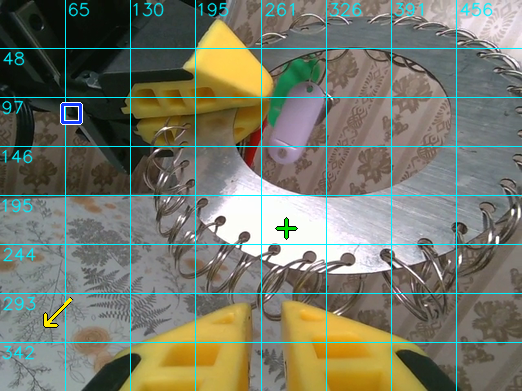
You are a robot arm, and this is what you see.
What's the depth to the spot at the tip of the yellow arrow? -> The camera is 14.7 inches from the spot at the tip of the yellow arrow.
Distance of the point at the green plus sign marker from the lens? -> The camera is 4.1 inches from the point at the green plus sign marker.
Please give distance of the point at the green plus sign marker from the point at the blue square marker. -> I'd say 4.9 inches.
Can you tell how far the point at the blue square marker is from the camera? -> Roughly 6.1 inches from the viewpoint.
